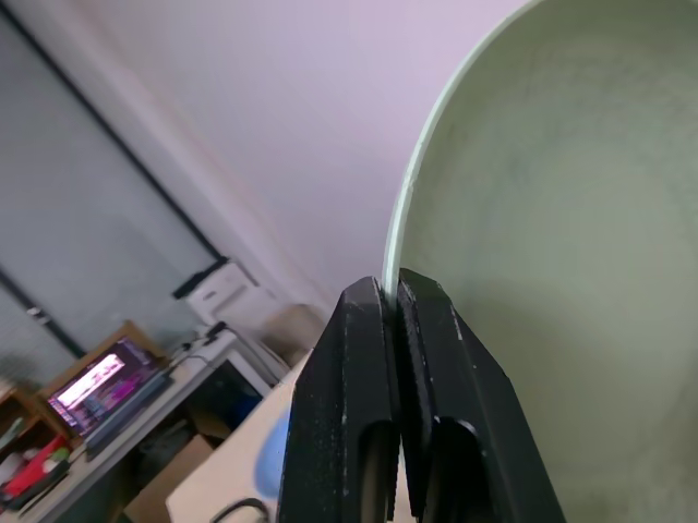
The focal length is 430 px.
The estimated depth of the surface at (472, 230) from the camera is 11.5 cm.
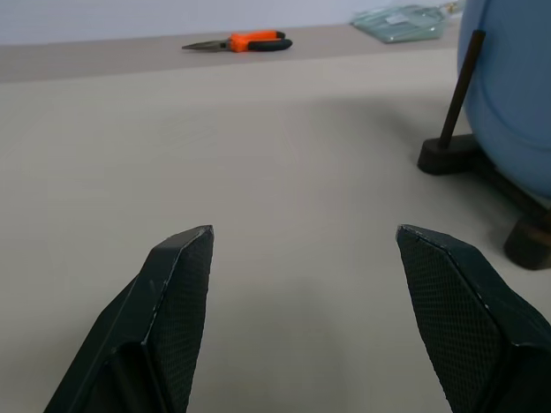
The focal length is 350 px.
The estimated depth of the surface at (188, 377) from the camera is 7.5 cm.
